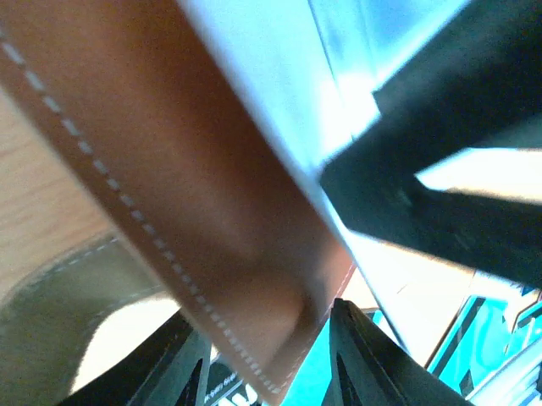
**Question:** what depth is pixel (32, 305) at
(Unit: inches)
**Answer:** ~3.3 in

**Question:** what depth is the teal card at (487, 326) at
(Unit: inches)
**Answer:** ~8.7 in

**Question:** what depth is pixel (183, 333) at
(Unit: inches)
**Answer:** ~2.9 in

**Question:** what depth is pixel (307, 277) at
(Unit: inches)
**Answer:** ~3.6 in

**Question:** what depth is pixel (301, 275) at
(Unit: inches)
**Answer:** ~3.5 in

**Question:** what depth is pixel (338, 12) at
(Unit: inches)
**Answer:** ~3.4 in

